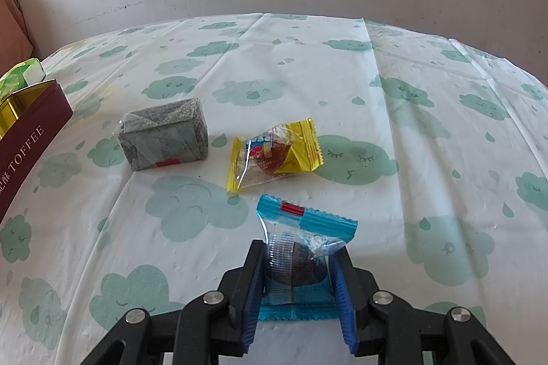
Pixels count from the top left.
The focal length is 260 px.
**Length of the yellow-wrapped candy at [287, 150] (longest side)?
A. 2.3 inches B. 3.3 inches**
A

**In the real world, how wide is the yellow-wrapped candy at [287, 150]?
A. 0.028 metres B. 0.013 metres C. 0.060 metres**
A

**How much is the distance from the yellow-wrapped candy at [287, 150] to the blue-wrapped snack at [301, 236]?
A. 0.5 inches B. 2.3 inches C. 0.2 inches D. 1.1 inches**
B

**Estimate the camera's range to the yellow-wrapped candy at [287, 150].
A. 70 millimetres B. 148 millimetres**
B

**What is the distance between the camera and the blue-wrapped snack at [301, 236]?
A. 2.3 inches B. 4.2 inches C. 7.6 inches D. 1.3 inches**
B

